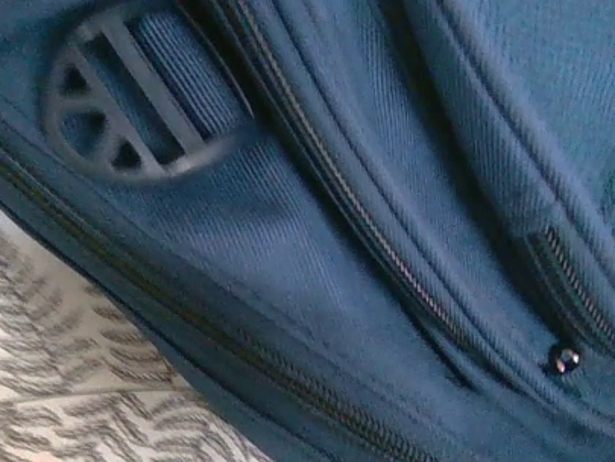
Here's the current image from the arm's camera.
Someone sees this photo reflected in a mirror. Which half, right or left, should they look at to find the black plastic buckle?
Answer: Right
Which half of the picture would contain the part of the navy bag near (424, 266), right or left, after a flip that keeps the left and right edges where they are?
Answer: Right
